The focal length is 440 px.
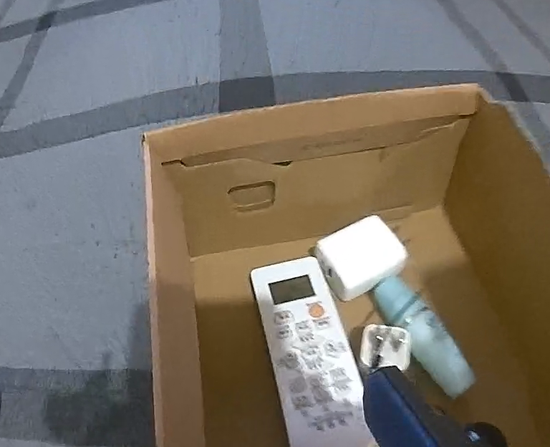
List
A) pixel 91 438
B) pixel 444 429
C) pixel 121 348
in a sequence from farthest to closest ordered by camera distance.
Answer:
pixel 121 348 > pixel 91 438 > pixel 444 429

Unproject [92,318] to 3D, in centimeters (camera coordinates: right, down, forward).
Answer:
(-12.6, 6.7, 28.4)

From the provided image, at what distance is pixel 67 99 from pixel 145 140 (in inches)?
11.17

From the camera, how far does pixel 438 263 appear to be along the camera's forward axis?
304 mm

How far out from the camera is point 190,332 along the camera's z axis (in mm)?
200

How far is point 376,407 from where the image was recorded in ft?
0.35

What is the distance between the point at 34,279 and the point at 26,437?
0.417 feet

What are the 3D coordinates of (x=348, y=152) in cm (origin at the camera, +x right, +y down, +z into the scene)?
(4.7, -4.4, 27.2)

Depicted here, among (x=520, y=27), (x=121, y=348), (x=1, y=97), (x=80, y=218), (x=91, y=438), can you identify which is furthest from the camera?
(x=520, y=27)

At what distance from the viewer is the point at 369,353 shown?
238 millimetres

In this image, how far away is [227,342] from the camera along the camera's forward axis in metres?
0.27

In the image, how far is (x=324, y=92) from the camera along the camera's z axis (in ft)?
1.40

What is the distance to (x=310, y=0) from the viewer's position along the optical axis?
552 mm

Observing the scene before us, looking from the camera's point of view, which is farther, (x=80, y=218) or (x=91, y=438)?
(x=80, y=218)

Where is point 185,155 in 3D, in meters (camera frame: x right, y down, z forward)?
(-0.050, -0.039, 0.248)

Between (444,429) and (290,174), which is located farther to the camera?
(290,174)

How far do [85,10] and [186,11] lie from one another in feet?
0.57

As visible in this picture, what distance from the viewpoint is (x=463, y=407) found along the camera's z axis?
0.790 ft

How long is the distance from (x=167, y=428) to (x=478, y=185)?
0.800 ft

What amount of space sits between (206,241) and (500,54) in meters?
0.44

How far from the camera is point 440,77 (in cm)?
44.1

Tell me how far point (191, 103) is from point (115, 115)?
80mm

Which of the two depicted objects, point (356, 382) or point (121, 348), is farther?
point (121, 348)
